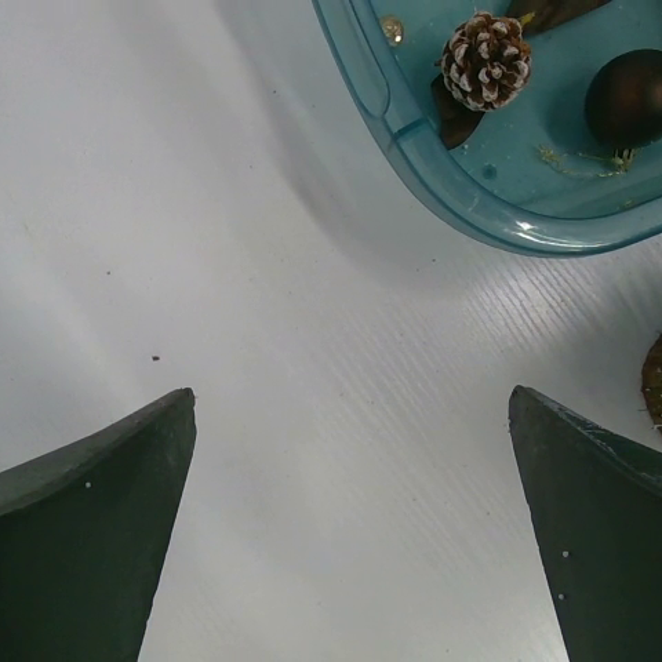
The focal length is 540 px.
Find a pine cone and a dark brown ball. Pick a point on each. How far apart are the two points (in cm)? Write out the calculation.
Pine cone: pixel (487, 58), depth ~ 26.1 cm
Dark brown ball: pixel (636, 97), depth ~ 26.0 cm
Gap in the image plane ~ 7.5 cm
Depth gap = 26.1 - 26.0 = 0.1 cm
Total distance = sqrt(gap in the image plane**2 + depth gap**2) = sqrt(7.5**2 + 0.1**2) = 7.5 cm
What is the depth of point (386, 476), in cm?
29.2
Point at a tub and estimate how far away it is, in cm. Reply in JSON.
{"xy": [491, 222], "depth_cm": 21.2}
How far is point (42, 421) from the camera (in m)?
0.277
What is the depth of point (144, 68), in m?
0.282
